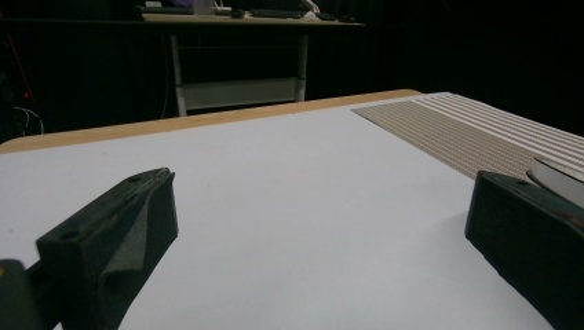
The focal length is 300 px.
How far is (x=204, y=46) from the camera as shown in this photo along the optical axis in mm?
1562

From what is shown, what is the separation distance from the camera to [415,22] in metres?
1.242

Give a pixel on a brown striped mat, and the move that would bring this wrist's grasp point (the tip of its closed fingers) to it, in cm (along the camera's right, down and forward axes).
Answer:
(470, 131), offset (27.3, -6.2, 35.8)

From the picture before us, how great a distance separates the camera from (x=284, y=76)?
1.825 meters

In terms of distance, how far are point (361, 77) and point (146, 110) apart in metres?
1.136

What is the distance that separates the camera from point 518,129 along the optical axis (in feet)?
1.607

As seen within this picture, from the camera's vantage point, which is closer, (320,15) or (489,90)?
(489,90)

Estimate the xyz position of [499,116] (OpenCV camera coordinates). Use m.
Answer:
(0.379, -0.090, 0.543)

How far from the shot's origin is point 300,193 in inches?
12.16

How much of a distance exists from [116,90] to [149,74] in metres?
0.198

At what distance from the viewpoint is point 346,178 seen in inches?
13.30

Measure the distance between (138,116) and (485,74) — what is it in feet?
4.951

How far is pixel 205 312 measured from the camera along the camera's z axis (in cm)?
18.9

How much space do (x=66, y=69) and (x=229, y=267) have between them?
5.115ft

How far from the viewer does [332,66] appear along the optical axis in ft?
6.048

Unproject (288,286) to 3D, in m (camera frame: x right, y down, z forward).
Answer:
(-0.003, 0.085, 0.210)

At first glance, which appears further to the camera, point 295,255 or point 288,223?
point 288,223
